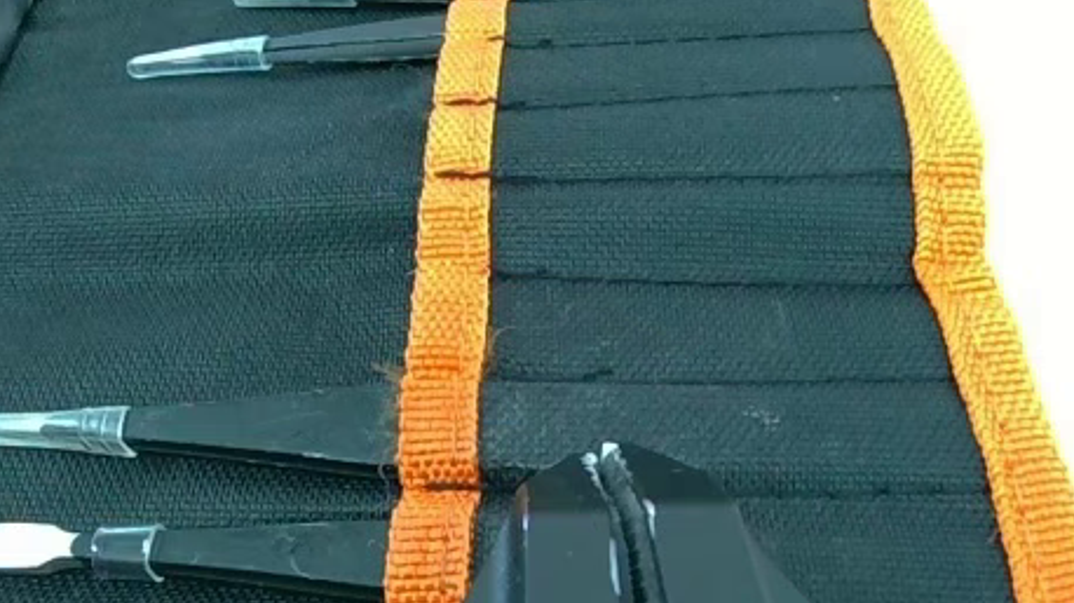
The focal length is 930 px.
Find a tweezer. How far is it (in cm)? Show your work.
Position in the image: (413, 38)
Edge pixels: (130, 73), (442, 35)
Apparent size = √((442 − 130)² + (73 − 35)²) = 314 px
Actual size ≈ 5.7 cm
Depth = focal length × actual size ÷ apparent size = 930 × 5.7 ÷ 314 = 16.9 cm
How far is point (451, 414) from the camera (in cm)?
11.3
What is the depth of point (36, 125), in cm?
15.8
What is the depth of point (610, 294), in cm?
12.6
